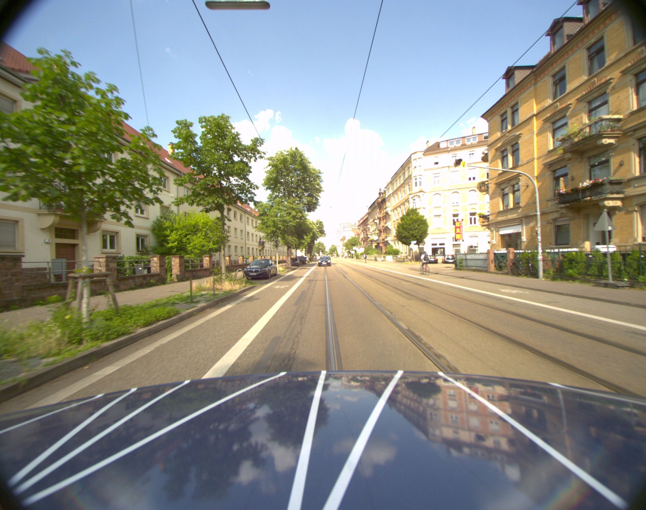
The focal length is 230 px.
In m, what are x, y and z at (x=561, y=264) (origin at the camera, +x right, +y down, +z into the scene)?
(11.73, 0.33, 11.23)

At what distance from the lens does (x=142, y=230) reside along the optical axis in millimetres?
18561

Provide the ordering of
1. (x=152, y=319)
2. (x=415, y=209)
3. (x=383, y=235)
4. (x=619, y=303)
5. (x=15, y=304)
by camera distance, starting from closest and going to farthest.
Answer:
(x=152, y=319) < (x=15, y=304) < (x=619, y=303) < (x=415, y=209) < (x=383, y=235)

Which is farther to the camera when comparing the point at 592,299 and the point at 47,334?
the point at 592,299

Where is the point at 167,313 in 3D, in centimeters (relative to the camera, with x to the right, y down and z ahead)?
(-411, 147, 595)

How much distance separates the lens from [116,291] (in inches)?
376

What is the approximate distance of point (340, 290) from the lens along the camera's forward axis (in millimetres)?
11207

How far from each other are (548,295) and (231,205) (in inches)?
543

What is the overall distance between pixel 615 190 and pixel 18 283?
26619mm

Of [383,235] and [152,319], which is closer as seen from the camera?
[152,319]

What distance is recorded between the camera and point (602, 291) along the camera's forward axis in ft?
28.4

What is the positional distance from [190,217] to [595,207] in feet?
99.9

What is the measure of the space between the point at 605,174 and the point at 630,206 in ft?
9.73

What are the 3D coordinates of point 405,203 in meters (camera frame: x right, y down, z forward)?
(17.07, -11.44, 47.75)

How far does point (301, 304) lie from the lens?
778 cm

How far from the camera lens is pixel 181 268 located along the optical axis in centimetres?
1391

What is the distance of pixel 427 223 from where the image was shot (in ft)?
118

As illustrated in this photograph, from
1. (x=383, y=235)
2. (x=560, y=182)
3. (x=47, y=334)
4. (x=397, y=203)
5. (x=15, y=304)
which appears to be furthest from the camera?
(x=383, y=235)

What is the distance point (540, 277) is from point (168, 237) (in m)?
25.3

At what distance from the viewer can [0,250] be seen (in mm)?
10540

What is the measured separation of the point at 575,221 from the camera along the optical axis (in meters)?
15.4

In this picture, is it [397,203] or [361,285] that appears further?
[397,203]

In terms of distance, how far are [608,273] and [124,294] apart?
64.3 feet
